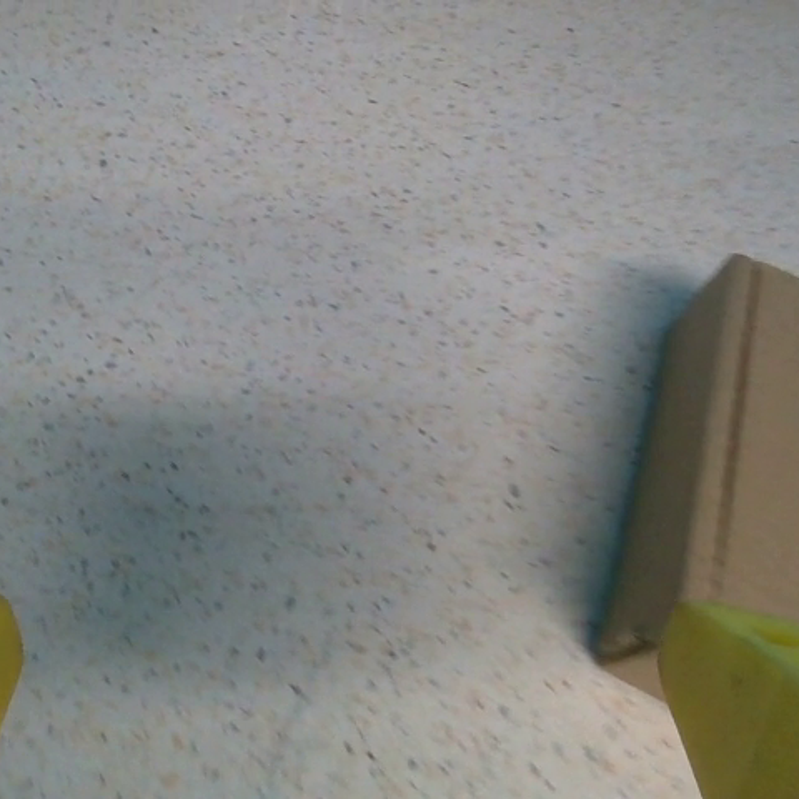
How far left/right must the TCP travel to sit in line with the cardboard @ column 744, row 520?
right: 12.6 cm
What's the camera depth reading for the cardboard?
19.8 cm
